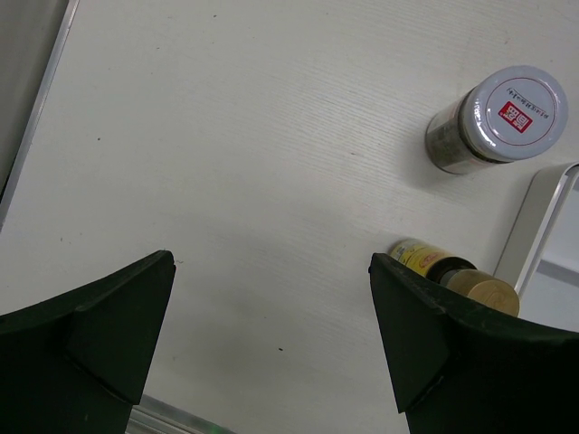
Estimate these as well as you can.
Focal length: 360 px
Input: How far is point (357, 410) from me, looking through this camera? Roughly is fine.
Output: 34 centimeters
Input: depth of point (153, 14)
Roughly is fine.
Output: 34 centimeters
Input: What's the straight distance from point (213, 65) over to point (377, 403)? Roughly is fine.
Output: 36 centimeters
Input: Point (153, 14) to point (49, 111), how far? Roughly is fine.
Output: 14 centimeters
Input: Along the viewing direction, how far away is point (110, 33)? Roughly is fine.
Output: 34 centimeters
Input: Is point (213, 65) in excess of 60 centimeters from the lens? Reply YES or NO.
Output: NO
